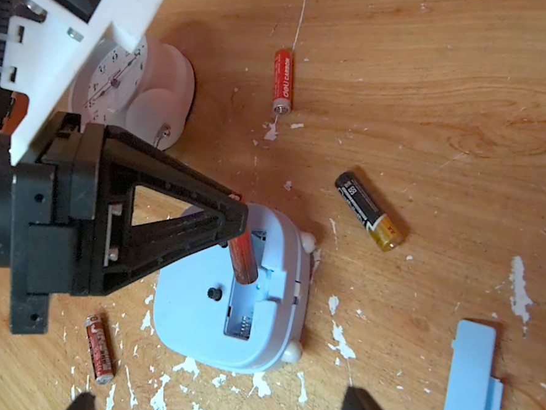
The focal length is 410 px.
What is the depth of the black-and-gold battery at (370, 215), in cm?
22.8
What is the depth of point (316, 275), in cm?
25.4
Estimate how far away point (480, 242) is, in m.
0.213
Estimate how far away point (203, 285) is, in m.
0.246
